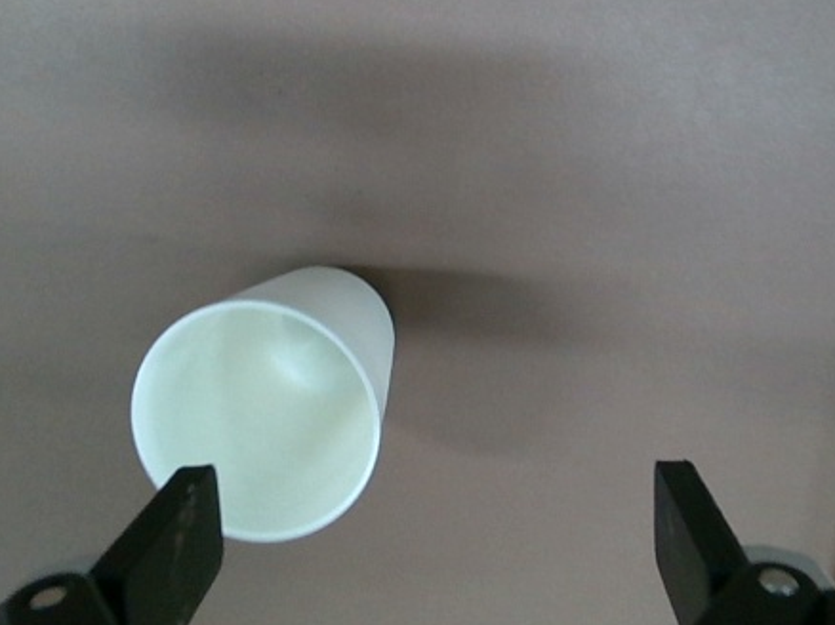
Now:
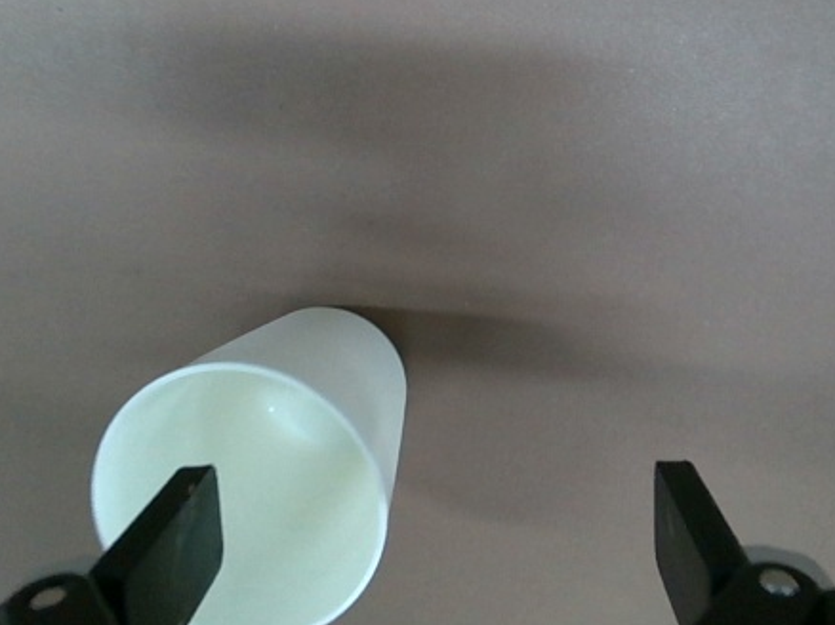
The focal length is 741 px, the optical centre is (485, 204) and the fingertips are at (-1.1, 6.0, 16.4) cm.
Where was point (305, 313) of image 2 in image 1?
[305, 272]
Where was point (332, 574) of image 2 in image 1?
[330, 487]
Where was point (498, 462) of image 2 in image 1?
[476, 399]
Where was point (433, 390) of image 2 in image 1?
[418, 338]
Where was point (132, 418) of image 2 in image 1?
[160, 356]
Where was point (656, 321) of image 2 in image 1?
[611, 273]
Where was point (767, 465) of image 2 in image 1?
[709, 398]
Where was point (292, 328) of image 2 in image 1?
[295, 281]
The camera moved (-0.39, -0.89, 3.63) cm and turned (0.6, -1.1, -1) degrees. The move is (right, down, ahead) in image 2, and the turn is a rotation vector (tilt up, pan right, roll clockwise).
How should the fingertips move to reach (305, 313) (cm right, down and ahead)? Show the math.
Same point in image 1: (305, 272)
Lens distortion: small
With the camera's turn undone = (305, 272) rotated by (-0.6, 1.1, 1) degrees = (319, 276)
Parallax in y = 276 - 313 = -37 px
Pixels from centre = 276 - 204 = 72 px
Depth = (focal length · move down - pixels from centre · move ahead) / parallax = (741 · (-0.89) - 72 · 3.63) / (-37) = (-659.49 - 261.36) / (-37) = -920.85 / (-37) = 24.9 cm
Right of the camera = (x - centre x) · depth / focal length = (305 - 485) · 24.9 / 741 = -6.0 cm
Down from the camera = (y - centre y) · depth / focal length = (313 - 204) · 24.9 / 741 = 3.7 cm
From the fingertips = (right, down, depth) - fingertips = (-6.0, 3.7, 24.9) - (-1.1, 6.0, 16.4) = (-4.9, -2.3, 8.5) cm
Would closing now pinch that exact spot? no
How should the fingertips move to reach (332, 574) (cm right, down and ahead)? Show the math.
Same point in image 1: (330, 487)
Lens distortion: small
With the camera's turn undone = (330, 487) rotated by (-0.6, 1.1, 1) degrees = (339, 492)
Parallax in y = 492 - 574 = -82 px
Pixels from centre = 492 - 204 = 288 px
Depth = (focal length · move down - pixels from centre · move ahead) / parallax = (741 · (-0.89) - 288 · 3.63) / (-82) = (-659.49 - 1045.44) / (-82) = -1704.93 / (-82) = 20.8 cm
Right of the camera = (x - centre x) · depth / focal length = (332 - 485) · 20.8 / 741 = -4.3 cm
Down from the camera = (y - centre y) · depth / focal length = (574 - 204) · 20.8 / 741 = 10.4 cm
From the fingertips = (right, down, depth) - fingertips = (-4.3, 10.4, 20.8) - (-1.1, 6.0, 16.4) = (-3.2, 4.4, 4.4) cm
Would closing now pinch that exact spot? no
